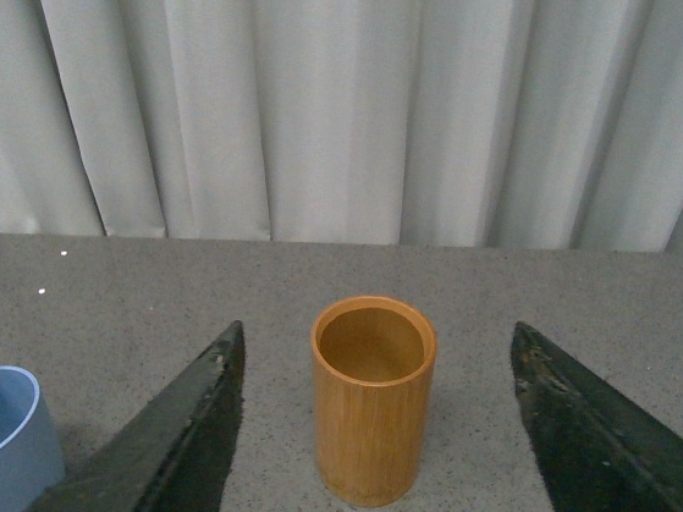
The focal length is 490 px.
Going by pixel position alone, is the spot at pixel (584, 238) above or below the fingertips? above
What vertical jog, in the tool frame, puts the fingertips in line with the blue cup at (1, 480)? 0.188 m down
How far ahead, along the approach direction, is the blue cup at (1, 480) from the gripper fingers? 0.084 m
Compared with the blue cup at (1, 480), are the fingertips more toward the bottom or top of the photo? top
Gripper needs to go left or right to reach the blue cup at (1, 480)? left
